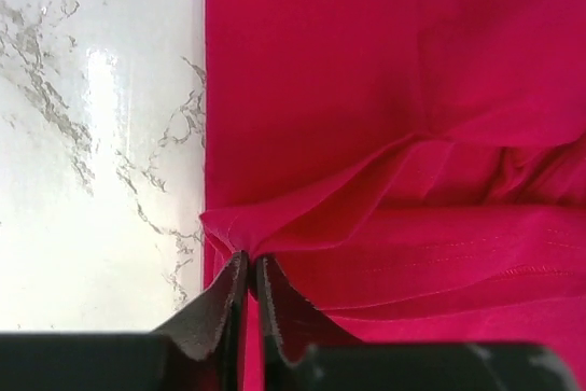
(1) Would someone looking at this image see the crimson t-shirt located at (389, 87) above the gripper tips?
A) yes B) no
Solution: A
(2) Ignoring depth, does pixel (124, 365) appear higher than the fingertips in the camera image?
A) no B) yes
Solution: A
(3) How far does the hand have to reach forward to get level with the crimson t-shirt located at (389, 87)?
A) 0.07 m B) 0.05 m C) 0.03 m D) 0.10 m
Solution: A
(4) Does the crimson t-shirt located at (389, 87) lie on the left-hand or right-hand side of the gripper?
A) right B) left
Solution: A
